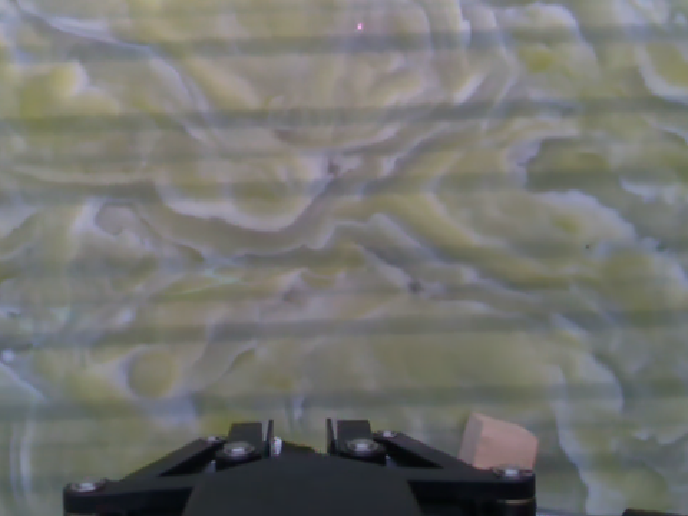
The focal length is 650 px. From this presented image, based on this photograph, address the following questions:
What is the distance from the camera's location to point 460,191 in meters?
0.364

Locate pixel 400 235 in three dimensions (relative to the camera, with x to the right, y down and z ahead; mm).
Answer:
(32, -12, 363)

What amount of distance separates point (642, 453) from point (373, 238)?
0.192 m

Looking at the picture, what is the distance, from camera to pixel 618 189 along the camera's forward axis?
1.210 ft

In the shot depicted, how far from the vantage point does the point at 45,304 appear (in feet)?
1.150

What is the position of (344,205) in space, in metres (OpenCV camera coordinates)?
(0.000, -0.029, 0.361)

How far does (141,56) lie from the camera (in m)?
0.353

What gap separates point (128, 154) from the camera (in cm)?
35.3

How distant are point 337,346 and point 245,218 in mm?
88

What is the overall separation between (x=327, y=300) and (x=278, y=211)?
0.186 ft

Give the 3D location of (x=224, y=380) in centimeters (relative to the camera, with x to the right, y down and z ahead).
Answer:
(-6.7, 6.8, 35.8)

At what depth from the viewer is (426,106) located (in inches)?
14.26

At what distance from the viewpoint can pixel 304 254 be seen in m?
0.360

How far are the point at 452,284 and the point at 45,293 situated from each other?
0.739 feet

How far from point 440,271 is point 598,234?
0.294ft

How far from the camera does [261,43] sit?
0.357m

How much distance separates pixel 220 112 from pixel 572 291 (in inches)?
8.66

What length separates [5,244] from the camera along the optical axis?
1.144ft
